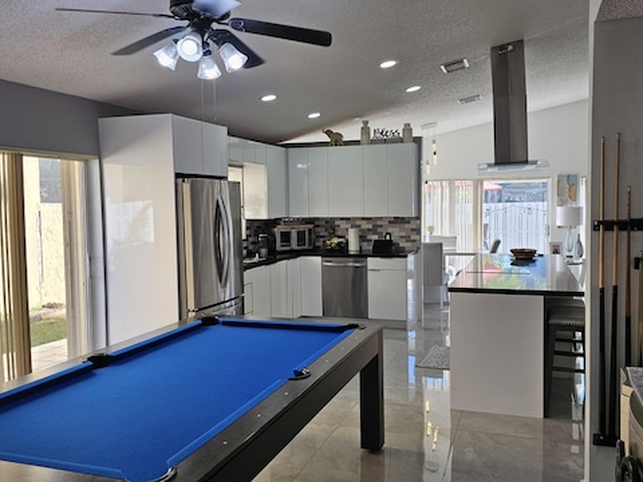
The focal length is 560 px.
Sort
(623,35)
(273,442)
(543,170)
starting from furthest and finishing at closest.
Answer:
1. (543,170)
2. (623,35)
3. (273,442)

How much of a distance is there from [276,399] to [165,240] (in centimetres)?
284

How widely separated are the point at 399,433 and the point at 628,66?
2520 mm

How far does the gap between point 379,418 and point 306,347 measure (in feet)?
2.75

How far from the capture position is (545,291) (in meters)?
3.81

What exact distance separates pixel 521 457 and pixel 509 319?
3.18 feet

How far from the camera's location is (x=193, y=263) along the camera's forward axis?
4698mm

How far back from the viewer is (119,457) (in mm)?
1645

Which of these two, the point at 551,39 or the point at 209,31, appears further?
the point at 551,39

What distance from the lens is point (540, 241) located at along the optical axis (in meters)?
10.4

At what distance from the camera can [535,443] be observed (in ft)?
11.4

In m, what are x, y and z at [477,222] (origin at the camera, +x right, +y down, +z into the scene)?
(2.98, -0.35, 10.64)

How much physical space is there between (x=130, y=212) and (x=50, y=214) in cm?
69

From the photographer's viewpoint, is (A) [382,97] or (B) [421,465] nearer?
(B) [421,465]

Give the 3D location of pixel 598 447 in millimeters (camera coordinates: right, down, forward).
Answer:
(1352, 1012, 2704)

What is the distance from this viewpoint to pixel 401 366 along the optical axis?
206 inches

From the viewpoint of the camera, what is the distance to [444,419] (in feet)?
12.8

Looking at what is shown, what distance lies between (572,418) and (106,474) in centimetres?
340

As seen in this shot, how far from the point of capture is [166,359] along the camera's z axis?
271cm

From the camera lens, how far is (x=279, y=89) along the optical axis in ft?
17.4

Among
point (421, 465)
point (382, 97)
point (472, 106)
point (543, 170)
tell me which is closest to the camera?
point (421, 465)

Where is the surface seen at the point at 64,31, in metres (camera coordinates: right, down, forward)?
(-1.48, -1.21, 3.29)

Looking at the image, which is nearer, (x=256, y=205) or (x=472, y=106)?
(x=256, y=205)
